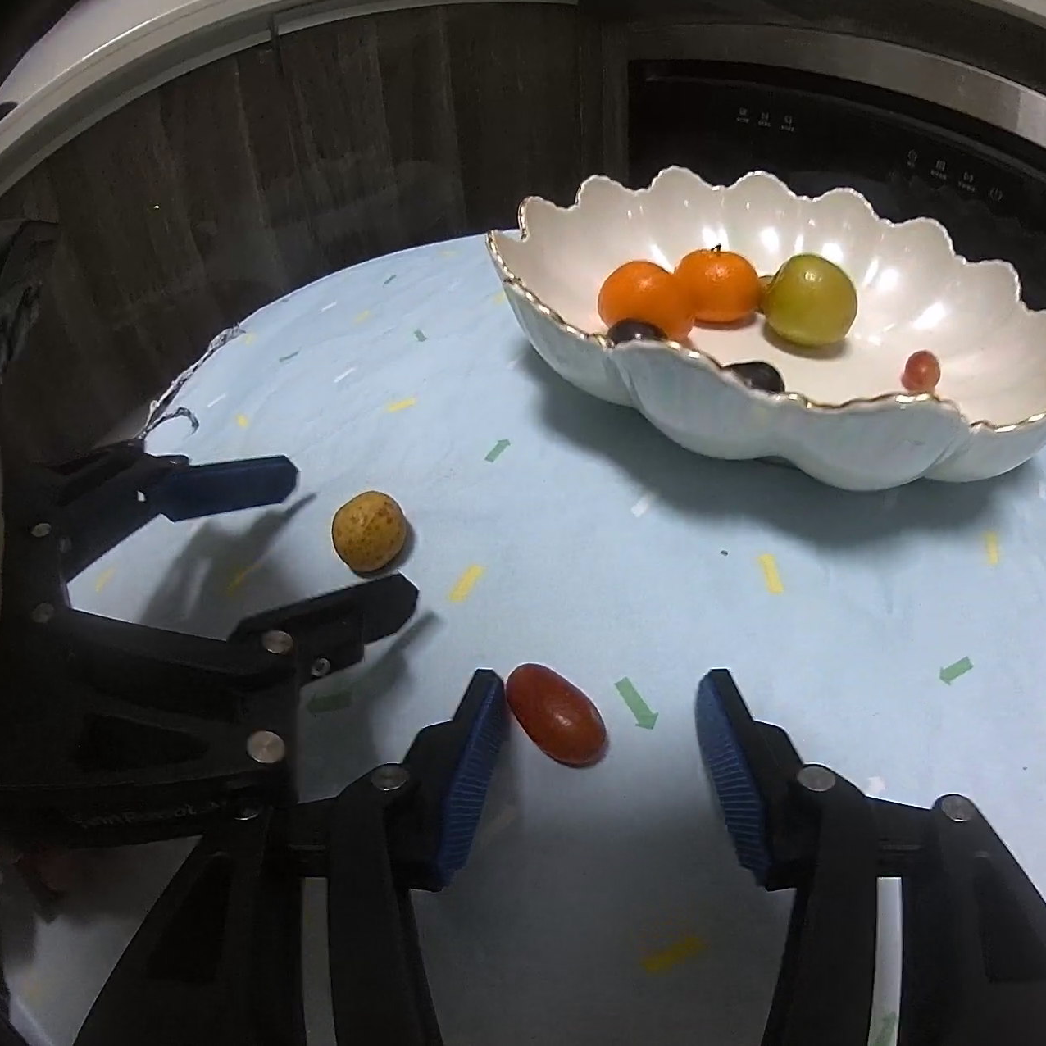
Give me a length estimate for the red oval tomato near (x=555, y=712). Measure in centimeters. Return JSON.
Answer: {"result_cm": 3.2}
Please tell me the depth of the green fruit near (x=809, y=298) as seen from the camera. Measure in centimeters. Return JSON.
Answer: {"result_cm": 19.6}
